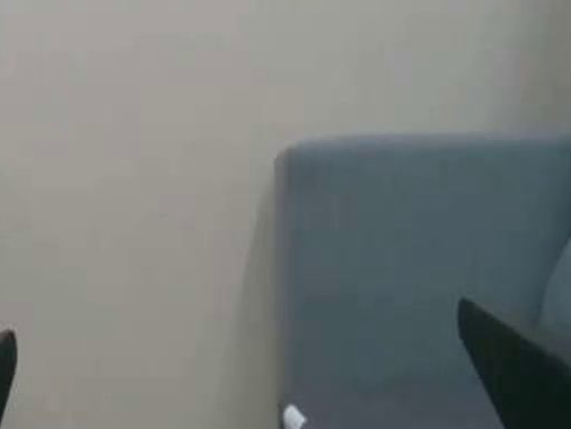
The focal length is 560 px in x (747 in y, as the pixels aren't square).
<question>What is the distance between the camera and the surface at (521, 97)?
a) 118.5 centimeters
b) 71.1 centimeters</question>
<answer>a</answer>
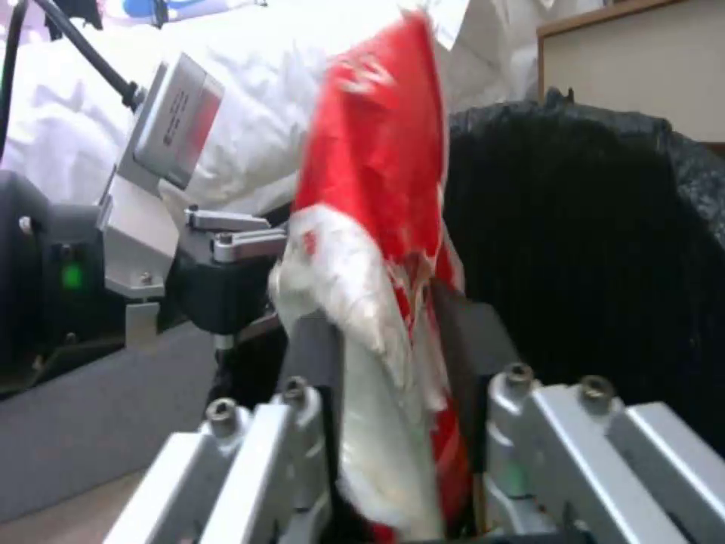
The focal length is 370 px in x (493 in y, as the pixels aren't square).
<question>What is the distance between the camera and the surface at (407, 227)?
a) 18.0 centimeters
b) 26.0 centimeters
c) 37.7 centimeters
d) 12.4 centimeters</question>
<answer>d</answer>
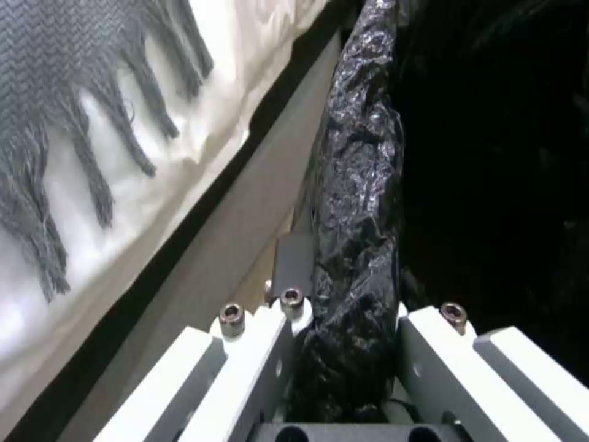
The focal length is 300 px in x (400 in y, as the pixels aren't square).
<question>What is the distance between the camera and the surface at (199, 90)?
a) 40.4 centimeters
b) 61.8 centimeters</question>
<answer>a</answer>
